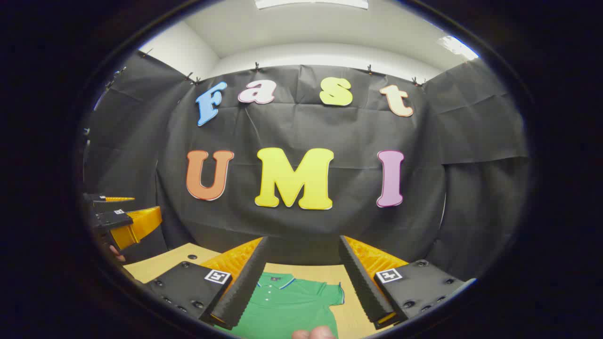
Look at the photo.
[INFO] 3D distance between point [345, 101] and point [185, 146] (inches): 39
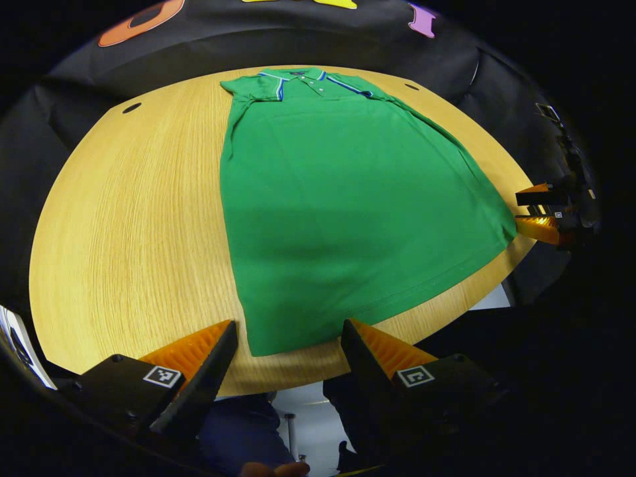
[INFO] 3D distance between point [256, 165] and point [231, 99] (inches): 9
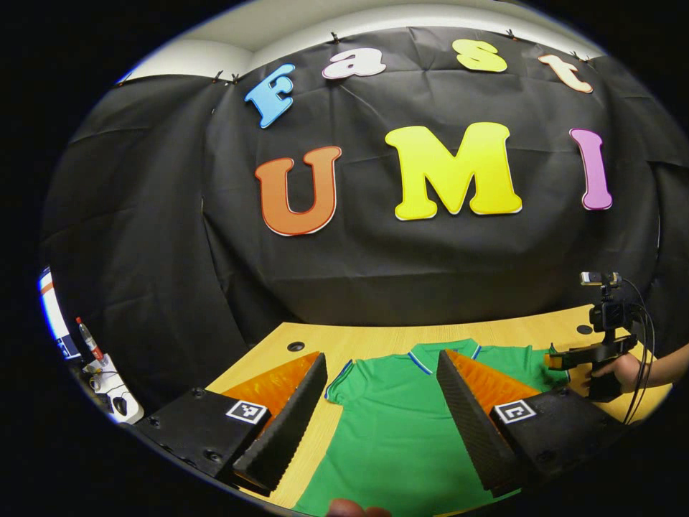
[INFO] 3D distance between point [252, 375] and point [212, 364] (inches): 16
